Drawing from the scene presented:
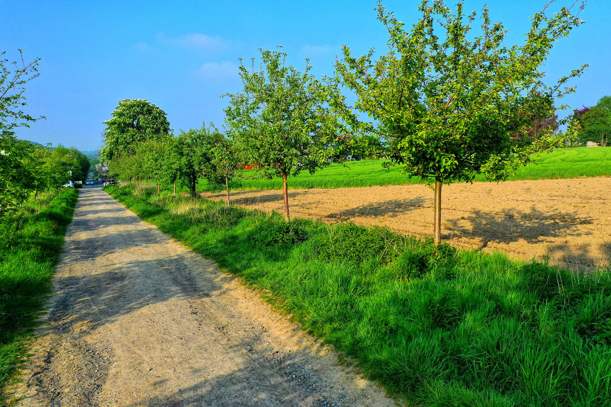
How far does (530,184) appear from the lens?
26.5 metres

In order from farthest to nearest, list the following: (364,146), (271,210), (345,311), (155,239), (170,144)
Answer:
(170,144)
(271,210)
(155,239)
(364,146)
(345,311)

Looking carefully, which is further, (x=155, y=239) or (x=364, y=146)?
(x=155, y=239)

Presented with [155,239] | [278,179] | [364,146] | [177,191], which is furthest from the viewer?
[278,179]

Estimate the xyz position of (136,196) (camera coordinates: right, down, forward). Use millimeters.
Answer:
(-18112, -789, 33656)

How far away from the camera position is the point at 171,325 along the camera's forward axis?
6176 mm

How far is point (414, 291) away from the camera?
19.4 ft

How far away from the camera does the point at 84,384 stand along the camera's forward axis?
4.45 m

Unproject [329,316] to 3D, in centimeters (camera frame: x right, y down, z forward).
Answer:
(45, 209, 579)

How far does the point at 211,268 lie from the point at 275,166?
18.4ft

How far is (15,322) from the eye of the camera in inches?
242

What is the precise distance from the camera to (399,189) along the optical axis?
30.1m

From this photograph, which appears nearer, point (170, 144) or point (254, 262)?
point (254, 262)

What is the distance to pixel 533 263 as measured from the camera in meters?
6.48

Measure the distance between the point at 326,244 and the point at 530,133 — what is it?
7.05 metres

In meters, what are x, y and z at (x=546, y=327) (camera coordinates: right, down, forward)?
(3.51, 1.81, 4.56)

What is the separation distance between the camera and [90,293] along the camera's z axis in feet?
26.2

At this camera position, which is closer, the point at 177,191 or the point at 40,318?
the point at 40,318

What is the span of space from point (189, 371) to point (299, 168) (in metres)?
9.70

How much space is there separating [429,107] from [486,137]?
1493 millimetres

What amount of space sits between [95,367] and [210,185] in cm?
1993

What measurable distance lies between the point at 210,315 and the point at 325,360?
115 inches

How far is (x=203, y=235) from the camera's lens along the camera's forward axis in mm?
12992
